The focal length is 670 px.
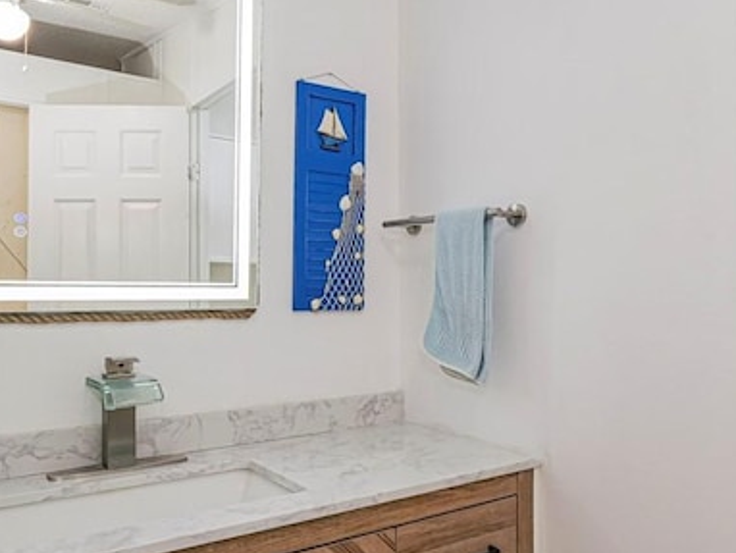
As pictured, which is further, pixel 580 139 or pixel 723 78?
pixel 580 139

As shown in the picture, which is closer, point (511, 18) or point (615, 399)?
point (615, 399)

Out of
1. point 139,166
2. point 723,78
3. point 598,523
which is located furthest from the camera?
point 139,166

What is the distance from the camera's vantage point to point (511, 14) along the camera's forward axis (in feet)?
4.96

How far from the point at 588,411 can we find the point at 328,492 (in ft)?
1.76

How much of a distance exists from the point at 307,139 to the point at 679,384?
105cm

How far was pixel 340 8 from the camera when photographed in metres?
1.82

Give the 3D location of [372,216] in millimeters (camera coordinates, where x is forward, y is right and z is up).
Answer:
(1848, 18, 163)

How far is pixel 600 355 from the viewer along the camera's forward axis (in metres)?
1.29

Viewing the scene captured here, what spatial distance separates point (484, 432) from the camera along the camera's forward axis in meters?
1.57

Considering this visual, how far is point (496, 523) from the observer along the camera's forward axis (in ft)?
4.39

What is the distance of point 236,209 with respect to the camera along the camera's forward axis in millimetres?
1651

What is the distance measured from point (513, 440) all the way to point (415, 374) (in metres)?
0.39

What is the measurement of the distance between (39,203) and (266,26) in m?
0.68

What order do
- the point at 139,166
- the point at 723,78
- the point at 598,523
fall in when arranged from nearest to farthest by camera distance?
the point at 723,78 < the point at 598,523 < the point at 139,166

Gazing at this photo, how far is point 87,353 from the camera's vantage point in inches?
57.4

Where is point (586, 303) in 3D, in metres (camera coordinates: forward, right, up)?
(1.32, 0.44, -0.05)

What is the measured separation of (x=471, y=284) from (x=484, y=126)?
1.31 feet

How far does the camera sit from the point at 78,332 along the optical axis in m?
1.45

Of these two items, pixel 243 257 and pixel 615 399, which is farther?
pixel 243 257

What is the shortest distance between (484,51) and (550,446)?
0.92 meters

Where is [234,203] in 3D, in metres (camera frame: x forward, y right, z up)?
(1.65, -0.31, 0.17)

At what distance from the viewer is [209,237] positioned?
5.29 feet
